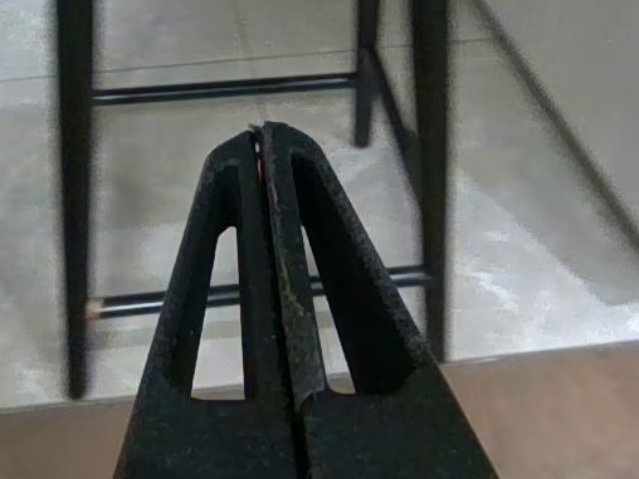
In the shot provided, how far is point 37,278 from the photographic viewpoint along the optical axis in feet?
3.173

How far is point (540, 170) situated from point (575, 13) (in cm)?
22.4

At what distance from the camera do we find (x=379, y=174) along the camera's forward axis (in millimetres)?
1138

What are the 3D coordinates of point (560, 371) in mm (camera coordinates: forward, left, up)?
(942, -256, -142)

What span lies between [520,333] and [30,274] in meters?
0.583

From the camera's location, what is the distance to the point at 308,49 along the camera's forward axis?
4.359 feet

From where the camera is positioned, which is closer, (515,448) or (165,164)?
(515,448)

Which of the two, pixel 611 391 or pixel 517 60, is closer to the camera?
pixel 611 391

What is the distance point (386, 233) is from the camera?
3.495ft

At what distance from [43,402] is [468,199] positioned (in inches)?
23.68

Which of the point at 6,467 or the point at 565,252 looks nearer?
the point at 6,467

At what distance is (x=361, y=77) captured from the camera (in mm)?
1063

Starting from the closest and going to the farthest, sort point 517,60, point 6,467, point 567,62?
point 6,467
point 567,62
point 517,60

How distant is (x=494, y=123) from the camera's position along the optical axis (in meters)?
1.221

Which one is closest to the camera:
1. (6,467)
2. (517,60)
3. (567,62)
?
(6,467)

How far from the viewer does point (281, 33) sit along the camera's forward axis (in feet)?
4.460

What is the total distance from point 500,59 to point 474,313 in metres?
0.514

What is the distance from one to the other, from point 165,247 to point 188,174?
13.8 centimetres

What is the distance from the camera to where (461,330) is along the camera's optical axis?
0.968 m

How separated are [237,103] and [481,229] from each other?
40.9 cm

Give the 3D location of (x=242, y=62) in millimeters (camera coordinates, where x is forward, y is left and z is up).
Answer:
(1299, 128, 288)

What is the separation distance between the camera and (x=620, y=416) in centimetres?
91.1

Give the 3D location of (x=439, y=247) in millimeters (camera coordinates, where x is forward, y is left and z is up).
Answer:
(813, -112, -6)
